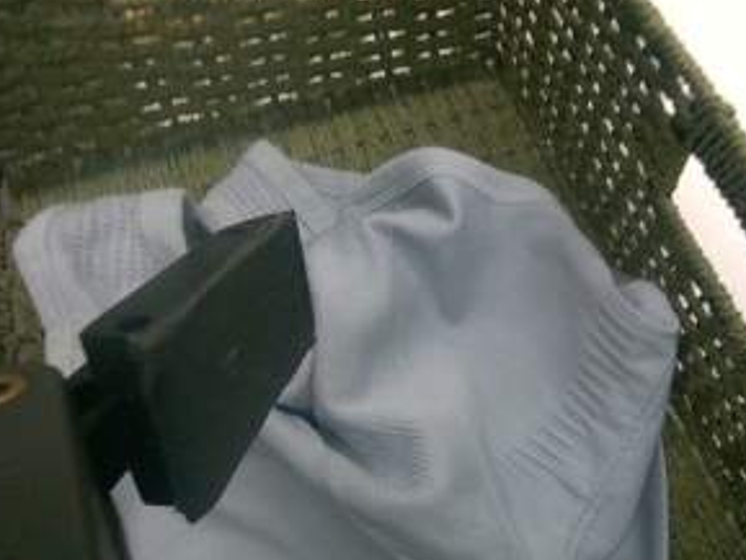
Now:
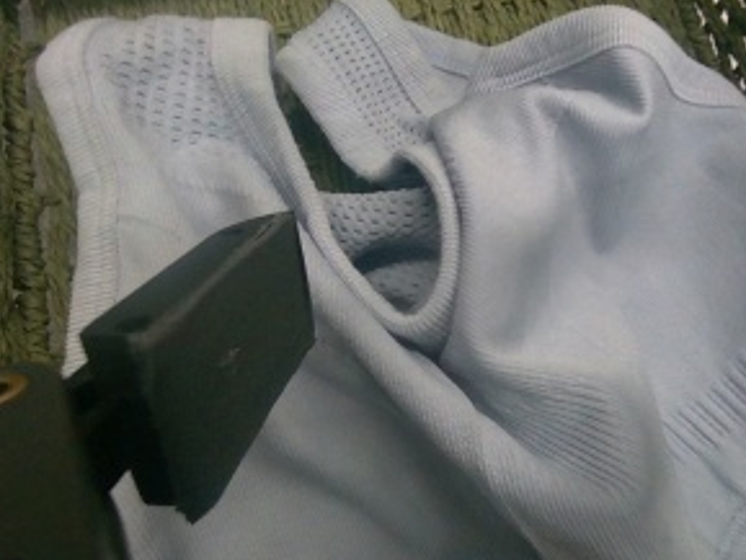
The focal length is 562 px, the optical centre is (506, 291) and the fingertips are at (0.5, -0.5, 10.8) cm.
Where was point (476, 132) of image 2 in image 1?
[329, 253]
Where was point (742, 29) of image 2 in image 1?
[561, 136]
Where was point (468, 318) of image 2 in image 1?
[322, 385]
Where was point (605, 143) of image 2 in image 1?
[430, 245]
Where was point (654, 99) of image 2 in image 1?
[464, 209]
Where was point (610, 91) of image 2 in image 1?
[435, 207]
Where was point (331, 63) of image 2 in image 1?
[239, 207]
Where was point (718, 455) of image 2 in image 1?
[564, 469]
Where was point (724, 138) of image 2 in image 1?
[535, 225]
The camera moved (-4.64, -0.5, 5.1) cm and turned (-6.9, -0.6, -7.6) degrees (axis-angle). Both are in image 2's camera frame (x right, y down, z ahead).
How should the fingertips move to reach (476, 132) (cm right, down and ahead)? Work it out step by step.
Match in image 1: (329, 253)
Lens distortion: small
Without the rotation = (329, 253) rotated by (6.9, 0.6, 7.6) degrees = (344, 161)
Disparity in x = 344 - 476 = -132 px
Pixels from centre = 344 - 506 = -162 px
Depth = (focal length * move right - pixels from centre * move ahead) / disparity = (562 * (-4.64) - (-162) * 5.1) / (-132) = (-2607.68 - (-826.2)) / (-132) = -1781.48 / (-132) = 13.5 cm
Right of the camera = (x - centre x) * depth / focal length = (476 - 506) * 13.5 / 562 = -0.7 cm
Down from the camera = (y - centre y) * depth / focal length = (132 - 291) * 13.5 / 562 = -3.8 cm
From the fingertips = (right, down, depth) - fingertips = (-0.7, -3.8, 13.5) - (0.5, -0.5, 10.8) = (-1.2, -3.3, 2.7) cm
Between the fingers? no
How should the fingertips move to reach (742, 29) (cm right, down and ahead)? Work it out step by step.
Match in image 1: (561, 136)
Lens distortion: small
Without the rotation = (561, 136) rotated by (6.9, 0.6, 7.6) degrees = (595, 70)
Disparity in x = 595 - 742 = -147 px
Pixels from centre = 595 - 506 = 89 px
Depth = (focal length * move right - pixels from centre * move ahead) / disparity = (562 * (-4.64) - 89 * 5.1) / (-147) = (-2607.68 - 453.9) / (-147) = -3061.58 / (-147) = 20.8 cm
Right of the camera = (x - centre x) * depth / focal length = (742 - 506) * 20.8 / 562 = 8.7 cm
Down from the camera = (y - centre y) * depth / focal length = (29 - 291) * 20.8 / 562 = -9.7 cm
From the fingertips = (right, down, depth) - fingertips = (8.7, -9.7, 20.8) - (0.5, -0.5, 10.8) = (8.2, -9.2, 10.0) cm
Between the fingers? no
